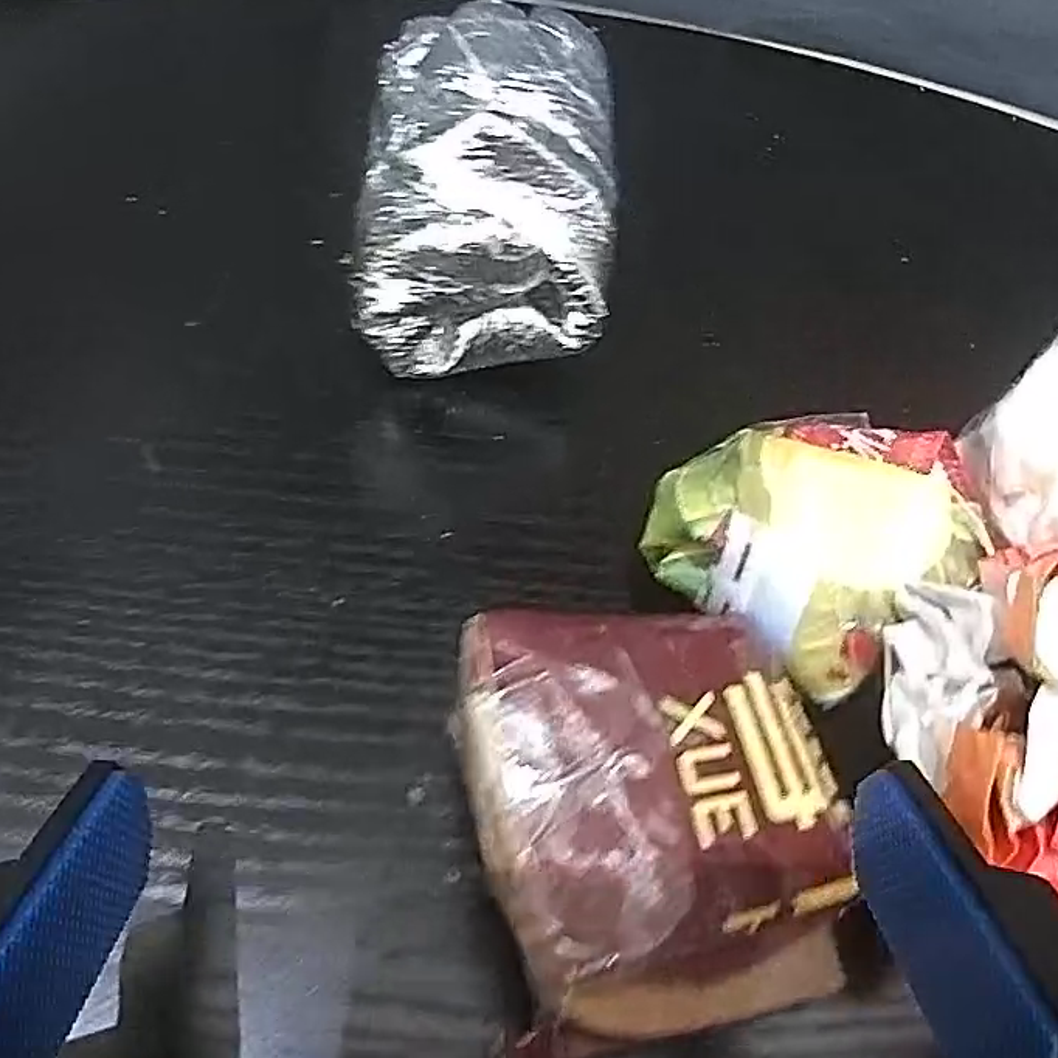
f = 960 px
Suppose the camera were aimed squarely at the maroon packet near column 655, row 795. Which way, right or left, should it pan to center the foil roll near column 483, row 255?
Left.
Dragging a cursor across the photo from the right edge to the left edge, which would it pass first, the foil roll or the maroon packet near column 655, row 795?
The maroon packet.
